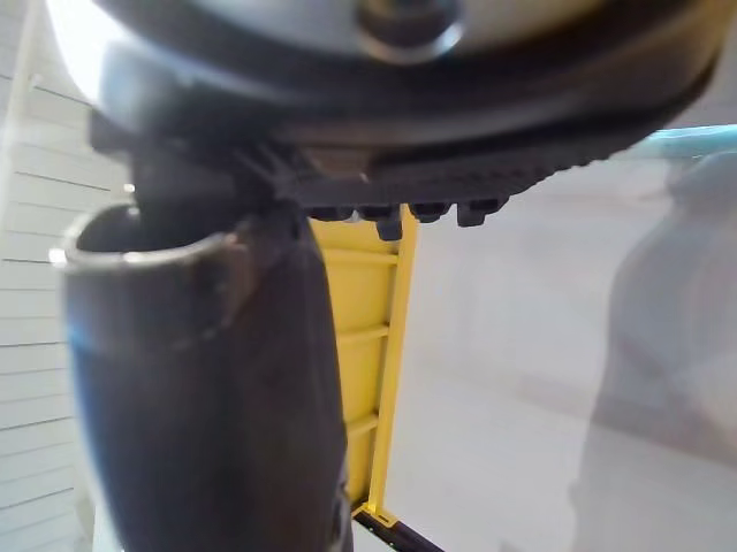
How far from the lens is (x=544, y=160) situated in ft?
0.21

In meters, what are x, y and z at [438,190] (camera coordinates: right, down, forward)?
(0.013, -0.019, 0.071)

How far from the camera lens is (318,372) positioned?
0.07 m

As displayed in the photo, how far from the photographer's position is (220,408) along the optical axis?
0.05 m

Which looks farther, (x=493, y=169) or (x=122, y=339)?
(x=493, y=169)

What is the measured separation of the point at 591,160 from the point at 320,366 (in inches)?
2.50

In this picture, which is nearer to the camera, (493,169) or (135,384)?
(135,384)

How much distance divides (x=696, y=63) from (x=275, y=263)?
71 millimetres

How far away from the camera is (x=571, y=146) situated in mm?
60

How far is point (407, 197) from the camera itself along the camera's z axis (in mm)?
73

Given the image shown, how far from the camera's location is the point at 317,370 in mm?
64

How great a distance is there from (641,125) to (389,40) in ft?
0.15

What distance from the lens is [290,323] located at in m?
0.06

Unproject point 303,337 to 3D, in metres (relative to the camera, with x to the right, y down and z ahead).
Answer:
(-0.013, 0.009, 0.060)

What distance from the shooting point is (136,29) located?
44mm

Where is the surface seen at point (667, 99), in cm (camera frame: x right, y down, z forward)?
(4.8, -3.0, 5.6)

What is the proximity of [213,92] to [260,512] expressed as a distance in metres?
0.06

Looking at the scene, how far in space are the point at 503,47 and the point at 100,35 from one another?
2.11 inches

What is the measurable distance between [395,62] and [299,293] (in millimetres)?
37

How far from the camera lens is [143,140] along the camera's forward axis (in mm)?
51
